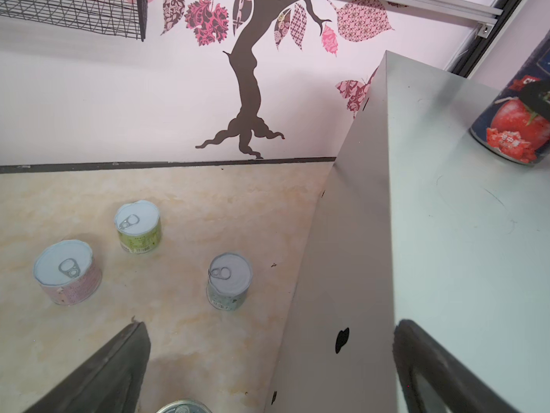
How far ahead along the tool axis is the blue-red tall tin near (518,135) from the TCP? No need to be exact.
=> 0.19 m
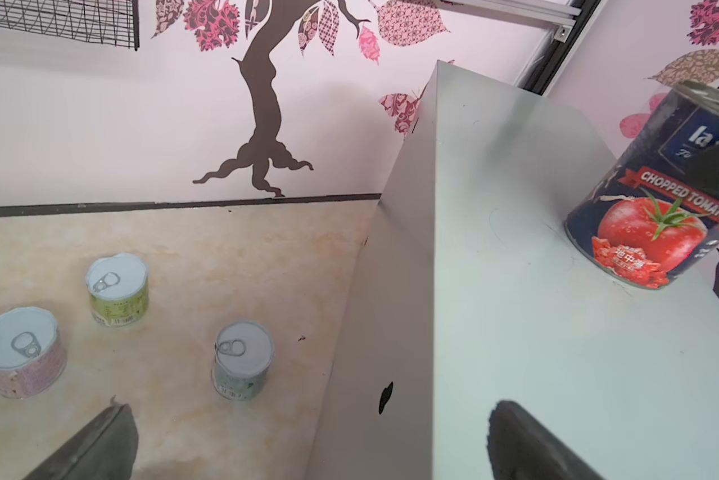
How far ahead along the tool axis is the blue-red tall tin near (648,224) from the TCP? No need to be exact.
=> 0.14 m
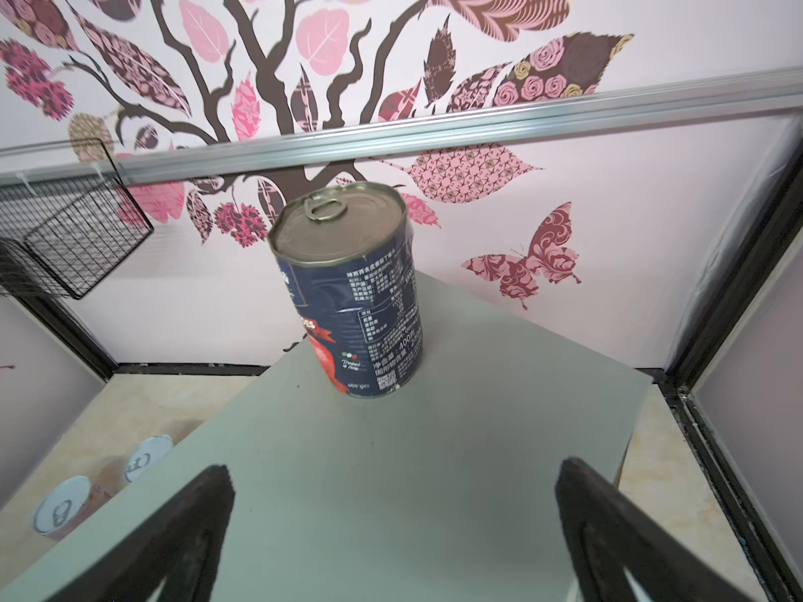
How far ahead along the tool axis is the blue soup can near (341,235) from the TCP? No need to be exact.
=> 0.10 m
